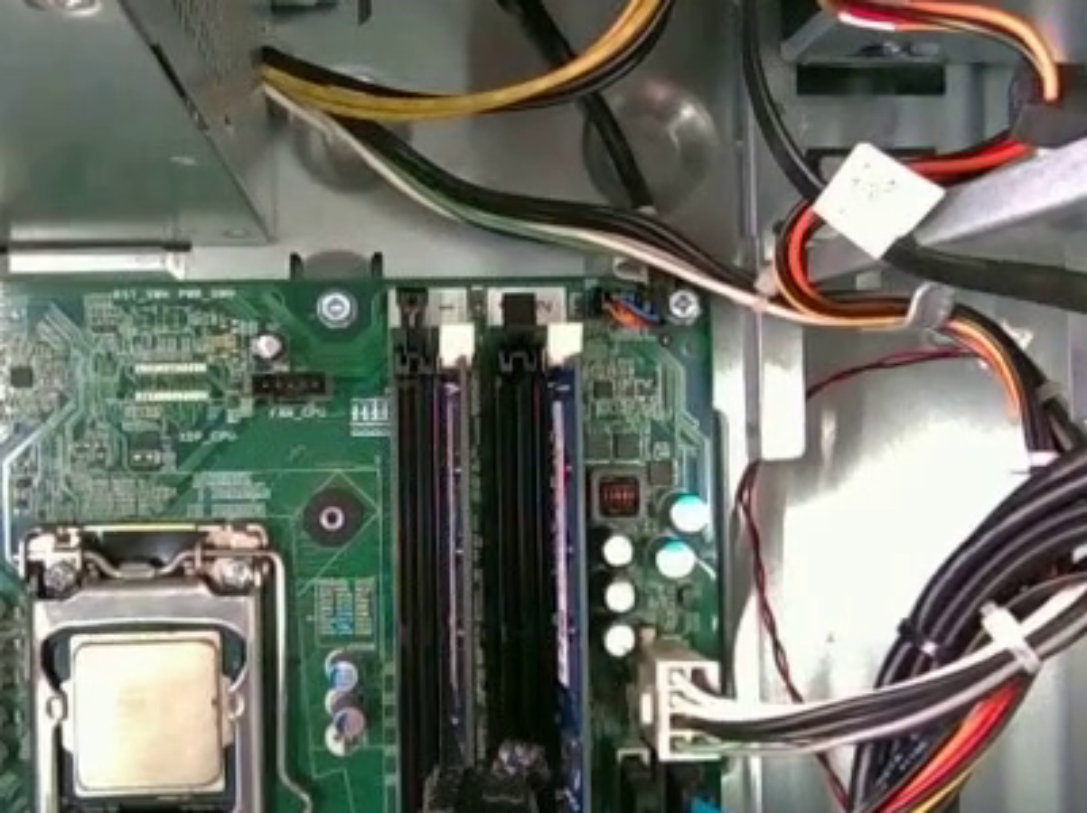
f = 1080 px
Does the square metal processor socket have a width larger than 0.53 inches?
yes
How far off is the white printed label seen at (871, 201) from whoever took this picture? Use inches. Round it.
6
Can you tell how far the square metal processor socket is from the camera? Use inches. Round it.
8
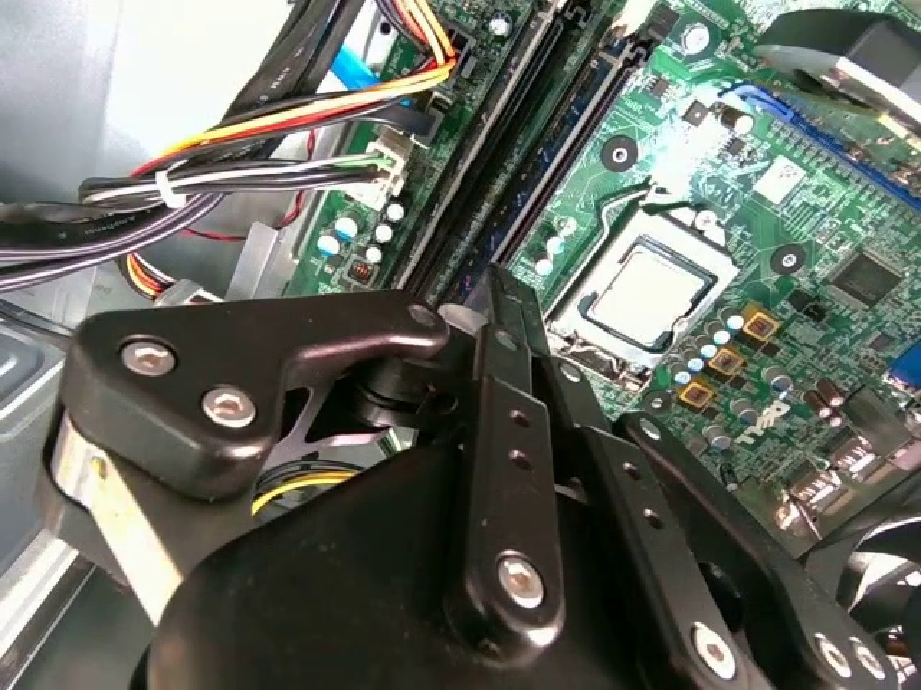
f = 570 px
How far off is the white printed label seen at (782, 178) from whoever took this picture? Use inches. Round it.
7
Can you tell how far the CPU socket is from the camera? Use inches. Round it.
8
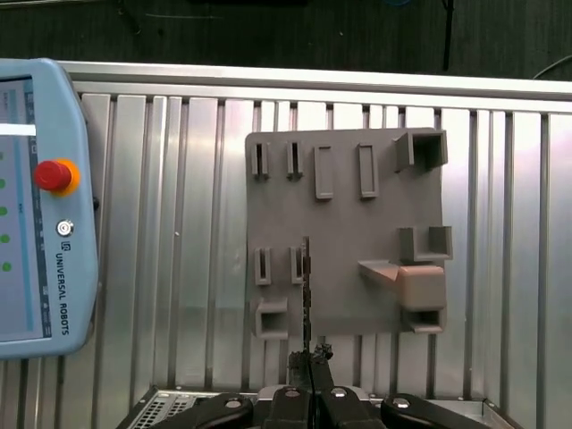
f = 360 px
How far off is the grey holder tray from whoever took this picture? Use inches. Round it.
15
